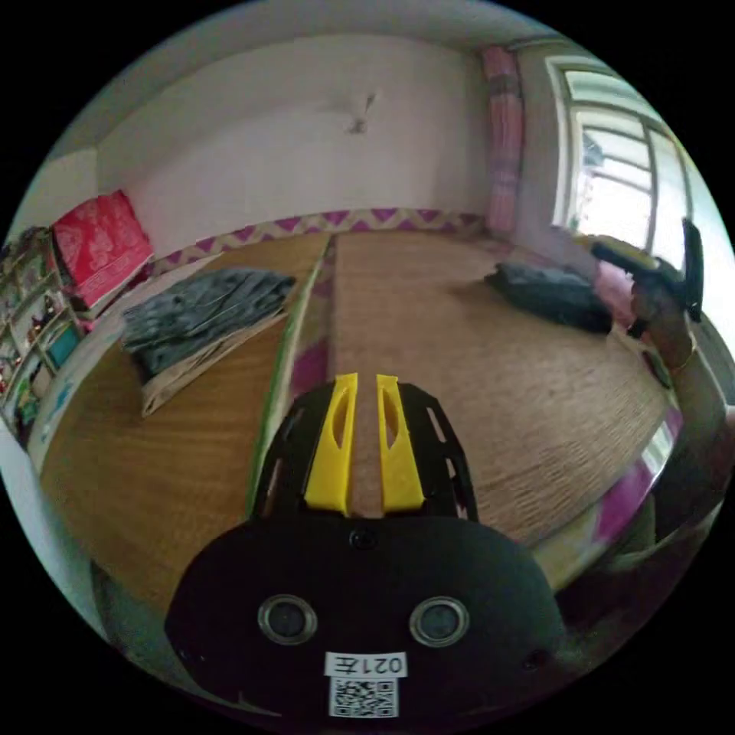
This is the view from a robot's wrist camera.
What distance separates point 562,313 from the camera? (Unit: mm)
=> Looks like 461 millimeters.
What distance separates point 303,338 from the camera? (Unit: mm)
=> Looks like 334 millimeters.
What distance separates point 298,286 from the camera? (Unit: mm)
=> Looks like 462 millimeters.
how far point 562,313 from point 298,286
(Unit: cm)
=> Straight line: 70.8 centimeters.
